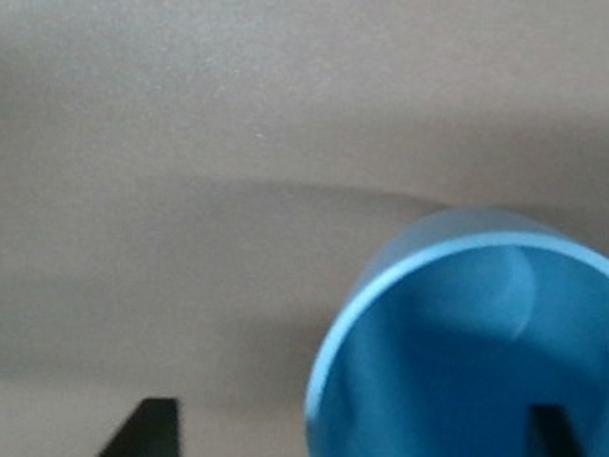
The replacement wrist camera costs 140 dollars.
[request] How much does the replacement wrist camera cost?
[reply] 140 dollars
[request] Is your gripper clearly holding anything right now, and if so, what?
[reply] Nothing clearly held
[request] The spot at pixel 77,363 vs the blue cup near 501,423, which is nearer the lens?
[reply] The blue cup near 501,423 sits closer.
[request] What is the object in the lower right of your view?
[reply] It is a blue cup, seen with its open rim facing you.
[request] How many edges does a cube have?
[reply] 12 edges
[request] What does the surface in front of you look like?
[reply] It is a plain, greyish-brown surface with soft shadows across it.
